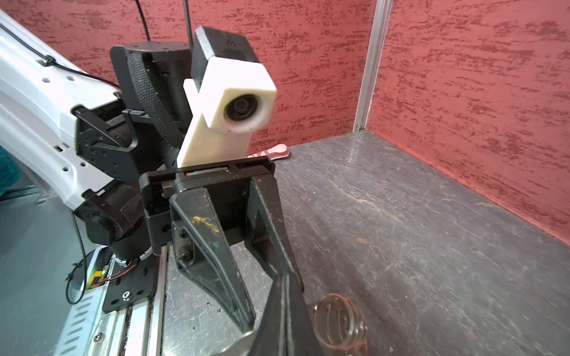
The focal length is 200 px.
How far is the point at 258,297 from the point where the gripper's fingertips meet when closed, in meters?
0.261

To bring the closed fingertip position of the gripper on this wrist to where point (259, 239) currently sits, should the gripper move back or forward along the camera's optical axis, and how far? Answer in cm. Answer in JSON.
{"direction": "forward", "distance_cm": 7.0}

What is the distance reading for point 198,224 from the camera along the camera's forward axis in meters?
0.116

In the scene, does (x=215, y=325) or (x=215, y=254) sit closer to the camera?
(x=215, y=254)

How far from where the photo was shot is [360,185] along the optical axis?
525 millimetres

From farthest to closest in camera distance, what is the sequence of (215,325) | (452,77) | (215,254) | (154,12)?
(452,77)
(154,12)
(215,325)
(215,254)

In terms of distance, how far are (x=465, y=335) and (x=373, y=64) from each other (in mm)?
721

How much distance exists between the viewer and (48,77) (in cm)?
19.5

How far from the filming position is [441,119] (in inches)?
21.98

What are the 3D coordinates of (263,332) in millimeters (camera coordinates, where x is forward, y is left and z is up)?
(68, 6, -50)

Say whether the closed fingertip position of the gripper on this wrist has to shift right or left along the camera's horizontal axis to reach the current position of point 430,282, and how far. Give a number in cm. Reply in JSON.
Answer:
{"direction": "right", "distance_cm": 24.6}

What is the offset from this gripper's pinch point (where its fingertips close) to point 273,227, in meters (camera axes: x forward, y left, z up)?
(0.037, 0.006, 0.018)

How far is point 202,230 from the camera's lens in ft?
0.375

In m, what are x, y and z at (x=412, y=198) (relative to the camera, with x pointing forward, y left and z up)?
(0.484, -0.317, -0.054)

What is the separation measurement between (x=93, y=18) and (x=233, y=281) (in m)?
0.617

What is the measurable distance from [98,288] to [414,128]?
0.851 metres

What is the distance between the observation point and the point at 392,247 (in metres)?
0.383

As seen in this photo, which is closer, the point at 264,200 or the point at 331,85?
the point at 264,200

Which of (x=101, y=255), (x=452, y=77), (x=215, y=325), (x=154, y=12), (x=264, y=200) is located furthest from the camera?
(x=452, y=77)

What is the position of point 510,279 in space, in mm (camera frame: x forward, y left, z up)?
(331, -380, -162)

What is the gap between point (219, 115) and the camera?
0.109 m

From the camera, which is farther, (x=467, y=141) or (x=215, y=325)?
(x=467, y=141)

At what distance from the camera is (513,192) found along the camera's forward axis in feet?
1.486

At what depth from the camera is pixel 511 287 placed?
0.321m

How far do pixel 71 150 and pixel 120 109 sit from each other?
11.8 centimetres

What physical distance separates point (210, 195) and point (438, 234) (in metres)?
0.462

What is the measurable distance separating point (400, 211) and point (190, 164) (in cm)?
46.3
